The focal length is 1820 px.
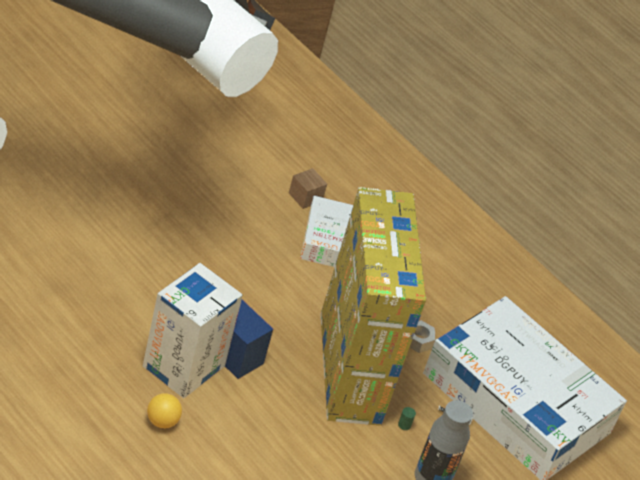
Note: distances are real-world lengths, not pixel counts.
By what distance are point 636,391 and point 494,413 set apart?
0.701ft

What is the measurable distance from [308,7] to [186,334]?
1.742 m

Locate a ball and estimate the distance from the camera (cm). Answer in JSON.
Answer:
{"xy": [164, 410], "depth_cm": 195.2}

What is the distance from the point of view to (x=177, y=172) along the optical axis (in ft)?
7.431

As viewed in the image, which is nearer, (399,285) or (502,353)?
(399,285)

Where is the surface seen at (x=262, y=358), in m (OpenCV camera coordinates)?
(-0.065, 0.134, 2.059)

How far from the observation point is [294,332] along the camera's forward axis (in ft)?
6.942

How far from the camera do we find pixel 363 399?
2.008 metres

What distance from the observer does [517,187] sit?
3588 mm

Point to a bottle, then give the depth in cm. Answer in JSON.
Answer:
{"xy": [445, 443], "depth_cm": 193.6}

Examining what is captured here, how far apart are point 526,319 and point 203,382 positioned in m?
0.387

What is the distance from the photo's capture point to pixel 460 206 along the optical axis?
7.634 ft

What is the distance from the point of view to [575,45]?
155.76 inches

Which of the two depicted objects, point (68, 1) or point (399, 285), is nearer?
point (68, 1)

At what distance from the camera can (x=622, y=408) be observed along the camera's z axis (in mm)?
2072

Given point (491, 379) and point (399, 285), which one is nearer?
point (399, 285)

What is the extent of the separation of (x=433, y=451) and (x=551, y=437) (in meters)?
0.142

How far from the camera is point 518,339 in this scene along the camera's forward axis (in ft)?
6.878

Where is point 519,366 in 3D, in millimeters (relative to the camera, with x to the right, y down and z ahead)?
(226, 144, 2067)
